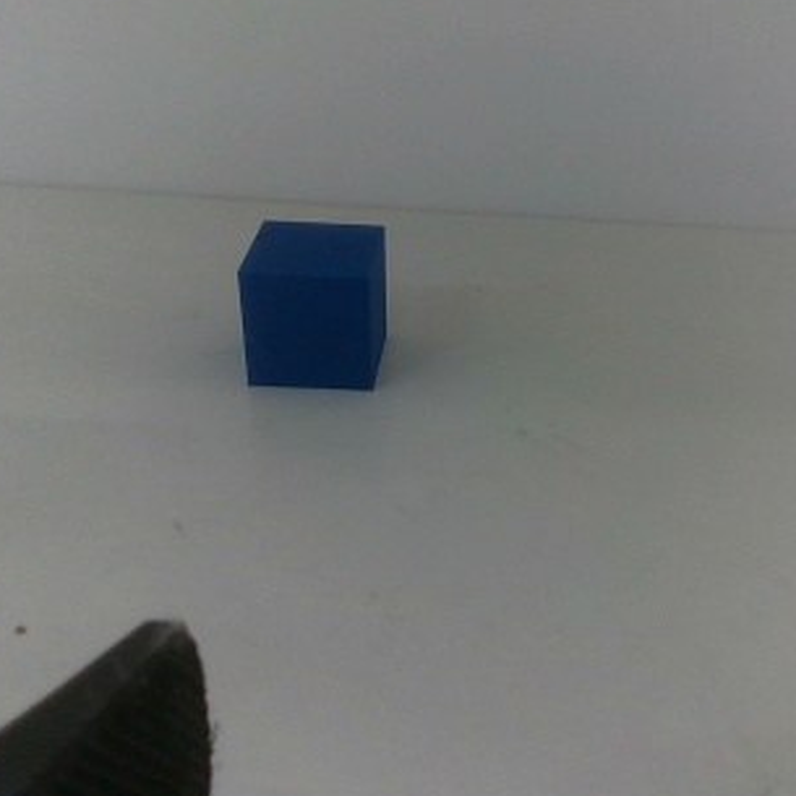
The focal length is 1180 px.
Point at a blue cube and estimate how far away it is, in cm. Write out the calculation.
Position in the image: (311, 270)
Edges: (311, 223), (311, 387)
Apparent span = 387 − 223 = 164 px
Real span ≈ 6.8 cm
Distance = focal length × real span ÷ apparent span = 1180 × 6.8 ÷ 164 = 48.9 cm
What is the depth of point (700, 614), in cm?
36.2
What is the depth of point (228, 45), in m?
0.618
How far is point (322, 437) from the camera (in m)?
0.444
